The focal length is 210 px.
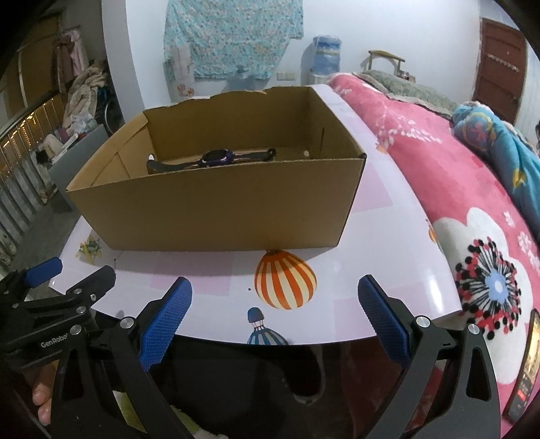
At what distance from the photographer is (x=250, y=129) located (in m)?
0.326

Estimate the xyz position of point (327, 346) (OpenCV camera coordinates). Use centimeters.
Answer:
(4.3, 10.4, 14.8)

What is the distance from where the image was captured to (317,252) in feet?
0.687

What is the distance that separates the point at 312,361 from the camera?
14.2 centimetres

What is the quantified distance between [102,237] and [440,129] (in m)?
0.766

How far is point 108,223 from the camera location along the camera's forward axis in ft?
0.581

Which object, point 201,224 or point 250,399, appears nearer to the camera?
point 250,399

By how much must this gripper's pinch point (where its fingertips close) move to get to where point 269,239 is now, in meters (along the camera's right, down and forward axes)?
(-0.007, -0.019, 0.072)

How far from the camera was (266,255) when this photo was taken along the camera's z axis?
21.1 cm

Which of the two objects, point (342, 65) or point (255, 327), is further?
point (342, 65)

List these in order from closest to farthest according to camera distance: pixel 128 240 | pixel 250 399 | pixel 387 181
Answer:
pixel 250 399 < pixel 128 240 < pixel 387 181

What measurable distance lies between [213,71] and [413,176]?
6.737ft

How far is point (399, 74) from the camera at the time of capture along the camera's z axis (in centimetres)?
74.4

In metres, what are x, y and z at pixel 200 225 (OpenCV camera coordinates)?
(-0.070, 0.003, 0.183)

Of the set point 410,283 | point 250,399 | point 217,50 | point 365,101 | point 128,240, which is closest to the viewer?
point 250,399

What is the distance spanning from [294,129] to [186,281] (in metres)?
0.303

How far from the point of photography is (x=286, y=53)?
57.40 inches

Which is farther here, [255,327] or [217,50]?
[217,50]

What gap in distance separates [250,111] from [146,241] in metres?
0.248

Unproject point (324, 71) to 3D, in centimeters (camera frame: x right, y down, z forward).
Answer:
(42.5, -131.7, 143.4)

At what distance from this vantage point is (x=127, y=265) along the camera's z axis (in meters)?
0.201

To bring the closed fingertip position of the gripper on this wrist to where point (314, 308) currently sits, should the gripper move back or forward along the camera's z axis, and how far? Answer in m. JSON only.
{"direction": "forward", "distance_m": 0.042}

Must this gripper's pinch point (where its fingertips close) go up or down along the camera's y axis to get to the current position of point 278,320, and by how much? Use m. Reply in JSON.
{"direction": "down", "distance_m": 0.049}

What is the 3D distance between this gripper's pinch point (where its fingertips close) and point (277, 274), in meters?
0.068

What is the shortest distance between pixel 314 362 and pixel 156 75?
2.162m

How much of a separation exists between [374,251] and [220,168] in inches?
6.68

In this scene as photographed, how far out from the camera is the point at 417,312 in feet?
0.493
